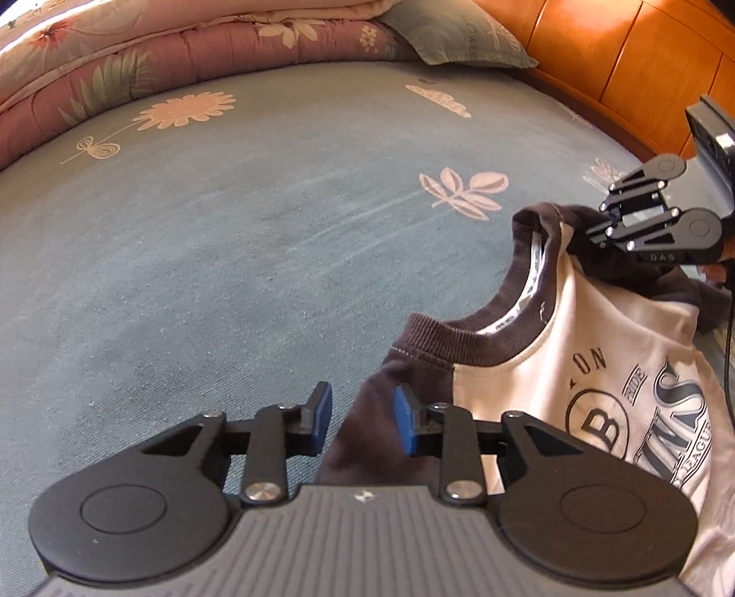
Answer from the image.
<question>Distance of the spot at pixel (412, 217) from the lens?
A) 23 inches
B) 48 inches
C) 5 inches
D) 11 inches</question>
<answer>D)</answer>
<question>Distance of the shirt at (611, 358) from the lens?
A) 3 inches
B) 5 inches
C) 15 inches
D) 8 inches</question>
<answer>D)</answer>
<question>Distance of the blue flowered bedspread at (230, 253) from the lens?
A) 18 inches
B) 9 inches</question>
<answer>B)</answer>
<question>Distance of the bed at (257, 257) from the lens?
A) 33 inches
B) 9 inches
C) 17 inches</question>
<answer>B)</answer>
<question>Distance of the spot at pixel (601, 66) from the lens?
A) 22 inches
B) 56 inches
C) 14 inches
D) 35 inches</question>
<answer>A)</answer>
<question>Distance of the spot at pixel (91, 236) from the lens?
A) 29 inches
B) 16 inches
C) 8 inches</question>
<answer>C)</answer>
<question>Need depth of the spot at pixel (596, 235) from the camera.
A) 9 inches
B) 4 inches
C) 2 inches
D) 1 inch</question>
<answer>A)</answer>
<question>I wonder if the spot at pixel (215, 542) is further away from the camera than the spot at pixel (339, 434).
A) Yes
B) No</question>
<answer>B)</answer>
